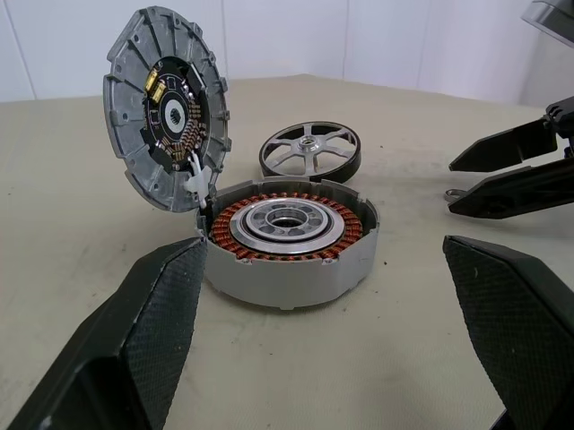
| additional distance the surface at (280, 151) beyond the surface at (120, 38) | 0.19 metres. |
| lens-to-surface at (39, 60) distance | 0.62 metres. |
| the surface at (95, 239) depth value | 0.22 metres. |
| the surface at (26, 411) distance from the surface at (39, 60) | 0.76 metres. |
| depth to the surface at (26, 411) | 0.05 metres. |
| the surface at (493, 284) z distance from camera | 0.08 metres. |
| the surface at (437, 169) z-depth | 0.32 metres. |
